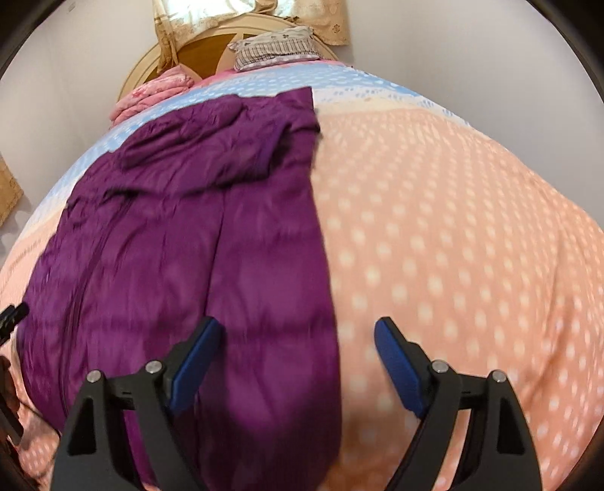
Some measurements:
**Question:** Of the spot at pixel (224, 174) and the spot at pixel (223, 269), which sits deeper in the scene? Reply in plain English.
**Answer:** I think the spot at pixel (224, 174).

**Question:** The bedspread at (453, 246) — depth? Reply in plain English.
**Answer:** Looks like 122 millimetres.

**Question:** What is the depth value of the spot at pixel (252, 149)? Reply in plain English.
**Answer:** The depth is 182 millimetres.

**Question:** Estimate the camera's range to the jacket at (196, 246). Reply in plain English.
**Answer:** 136 millimetres, roughly.

